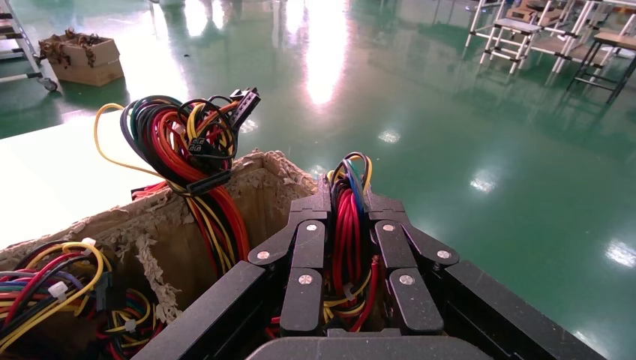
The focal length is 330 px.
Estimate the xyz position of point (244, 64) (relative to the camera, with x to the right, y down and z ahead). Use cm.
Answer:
(-67.3, -106.0, 291.5)

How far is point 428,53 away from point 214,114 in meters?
3.906

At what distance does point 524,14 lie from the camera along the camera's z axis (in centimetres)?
391.6

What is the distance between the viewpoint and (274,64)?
2.975m

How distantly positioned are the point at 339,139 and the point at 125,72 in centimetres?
183.2

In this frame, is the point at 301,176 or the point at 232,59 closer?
the point at 301,176

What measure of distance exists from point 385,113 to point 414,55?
1.460 m

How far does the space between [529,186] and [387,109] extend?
1100 millimetres

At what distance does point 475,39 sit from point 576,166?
2736 mm

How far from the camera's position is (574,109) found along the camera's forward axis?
2780 millimetres

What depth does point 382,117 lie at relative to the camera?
2.393 m

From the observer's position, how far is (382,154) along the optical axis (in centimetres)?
202.9

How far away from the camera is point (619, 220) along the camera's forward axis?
1.727 metres

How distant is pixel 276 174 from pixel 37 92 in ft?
9.162

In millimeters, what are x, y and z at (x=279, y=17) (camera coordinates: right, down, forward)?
(-523, -2126, 4172)

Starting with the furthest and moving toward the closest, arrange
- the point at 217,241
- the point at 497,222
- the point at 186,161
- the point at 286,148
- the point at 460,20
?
the point at 460,20, the point at 286,148, the point at 497,222, the point at 217,241, the point at 186,161

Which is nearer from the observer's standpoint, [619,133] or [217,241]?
[217,241]

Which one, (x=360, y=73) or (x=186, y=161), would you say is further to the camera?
(x=360, y=73)

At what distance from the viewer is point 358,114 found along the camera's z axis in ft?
7.832

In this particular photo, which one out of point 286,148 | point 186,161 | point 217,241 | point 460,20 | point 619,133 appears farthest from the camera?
point 460,20

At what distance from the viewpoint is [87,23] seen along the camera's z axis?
3404 mm

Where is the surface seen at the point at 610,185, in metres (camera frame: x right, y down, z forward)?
(1.767, 0.013, 1.968)

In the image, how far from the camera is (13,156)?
601 millimetres
